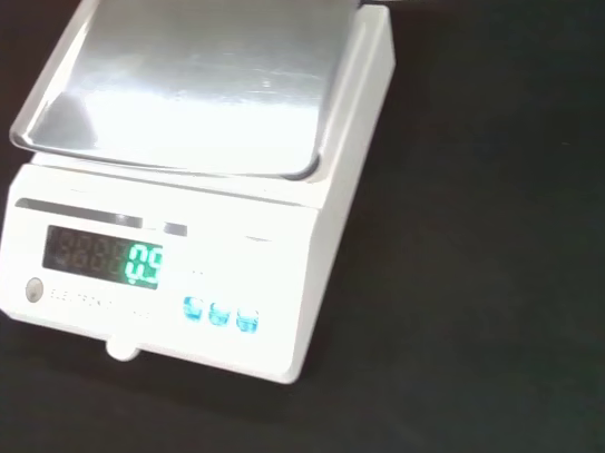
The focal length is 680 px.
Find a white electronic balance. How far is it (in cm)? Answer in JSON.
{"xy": [198, 116], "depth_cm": 38.7}
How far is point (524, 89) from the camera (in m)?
0.44
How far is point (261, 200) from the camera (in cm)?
36.7
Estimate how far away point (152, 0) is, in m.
0.44
